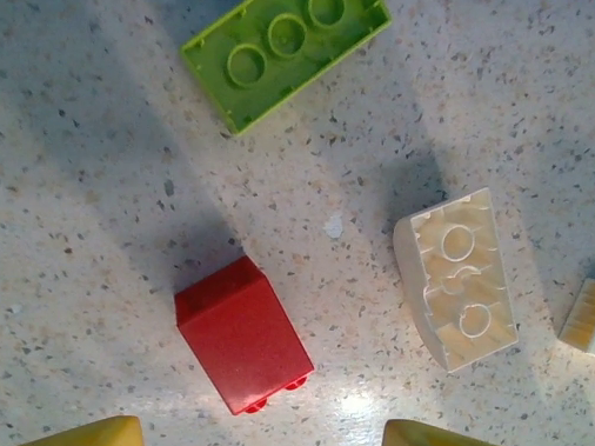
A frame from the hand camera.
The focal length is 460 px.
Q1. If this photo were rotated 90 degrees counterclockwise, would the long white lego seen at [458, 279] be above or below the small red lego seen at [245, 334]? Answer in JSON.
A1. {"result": "above"}

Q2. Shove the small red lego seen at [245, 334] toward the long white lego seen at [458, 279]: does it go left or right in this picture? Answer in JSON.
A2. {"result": "right"}

